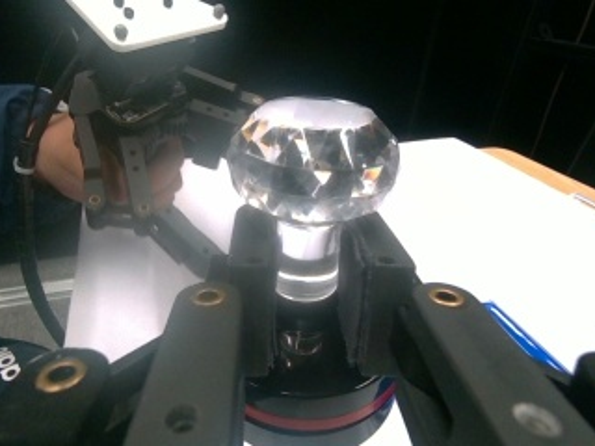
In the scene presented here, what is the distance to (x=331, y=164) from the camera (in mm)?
80

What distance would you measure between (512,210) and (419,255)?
14.9 cm

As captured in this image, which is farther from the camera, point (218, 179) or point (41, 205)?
point (218, 179)

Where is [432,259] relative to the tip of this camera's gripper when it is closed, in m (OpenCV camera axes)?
(0.107, 0.023, 0.222)

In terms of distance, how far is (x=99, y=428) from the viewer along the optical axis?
0.053m

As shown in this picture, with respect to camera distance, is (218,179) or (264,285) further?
(218,179)

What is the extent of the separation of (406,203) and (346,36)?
35.93 inches

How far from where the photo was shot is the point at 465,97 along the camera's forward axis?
4.628 feet

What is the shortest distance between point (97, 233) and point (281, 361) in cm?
28.1

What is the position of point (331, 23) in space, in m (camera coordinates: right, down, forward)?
(0.095, -0.559, 1.134)

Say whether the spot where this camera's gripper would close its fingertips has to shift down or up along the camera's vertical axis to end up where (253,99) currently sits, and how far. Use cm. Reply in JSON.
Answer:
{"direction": "up", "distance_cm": 8.1}

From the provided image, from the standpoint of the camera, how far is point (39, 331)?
41.50 inches

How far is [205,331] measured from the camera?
6.1cm

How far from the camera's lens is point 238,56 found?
3.528ft

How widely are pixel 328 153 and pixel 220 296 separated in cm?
3.5

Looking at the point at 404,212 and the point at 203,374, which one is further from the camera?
the point at 404,212

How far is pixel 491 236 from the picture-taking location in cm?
37.3

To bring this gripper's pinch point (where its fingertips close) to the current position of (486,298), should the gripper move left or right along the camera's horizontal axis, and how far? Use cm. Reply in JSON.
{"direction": "right", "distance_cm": 13.4}

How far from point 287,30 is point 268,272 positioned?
1147 mm

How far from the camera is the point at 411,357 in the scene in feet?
0.237

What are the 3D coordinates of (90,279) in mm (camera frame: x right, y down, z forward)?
(-146, 40, 275)

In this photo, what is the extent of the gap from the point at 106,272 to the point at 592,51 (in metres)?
1.434

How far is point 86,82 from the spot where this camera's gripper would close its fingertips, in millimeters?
155

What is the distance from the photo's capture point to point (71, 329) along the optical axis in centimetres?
23.5

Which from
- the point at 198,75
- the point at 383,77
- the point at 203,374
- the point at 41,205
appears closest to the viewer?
the point at 203,374

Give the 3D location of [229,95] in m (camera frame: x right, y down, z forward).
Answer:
(-0.040, -0.075, 0.235)

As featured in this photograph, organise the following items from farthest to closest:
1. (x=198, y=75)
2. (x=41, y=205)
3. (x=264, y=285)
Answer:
(x=41, y=205), (x=198, y=75), (x=264, y=285)
